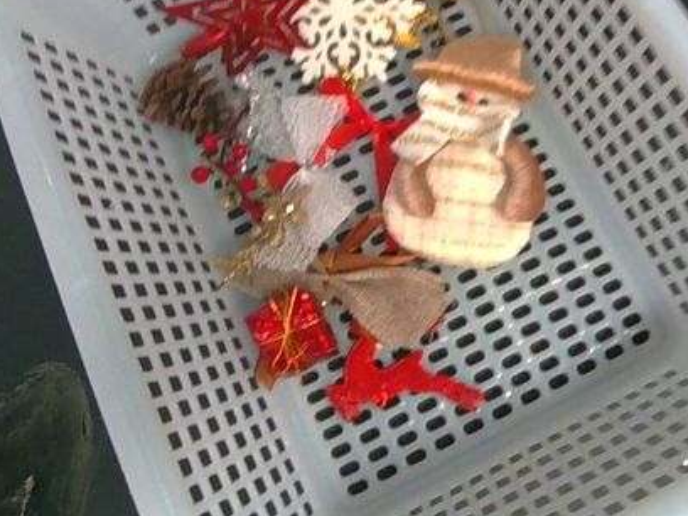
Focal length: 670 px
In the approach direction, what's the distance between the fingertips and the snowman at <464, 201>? 8.9 inches more.
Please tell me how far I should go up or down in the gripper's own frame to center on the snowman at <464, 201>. Shift 3.4 inches down.
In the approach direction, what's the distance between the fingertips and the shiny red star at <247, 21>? 11.1 inches more.
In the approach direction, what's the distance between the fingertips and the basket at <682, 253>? 7.5 inches more.
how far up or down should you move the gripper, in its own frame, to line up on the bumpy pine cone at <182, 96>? Move 1.6 inches down.
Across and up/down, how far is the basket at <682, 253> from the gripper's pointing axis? Go 5.0 inches right and 3.7 inches down.
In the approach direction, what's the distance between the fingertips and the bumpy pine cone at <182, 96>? 10.0 inches more.
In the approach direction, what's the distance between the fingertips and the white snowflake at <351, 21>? 11.5 inches more.
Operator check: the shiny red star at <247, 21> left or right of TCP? Left!
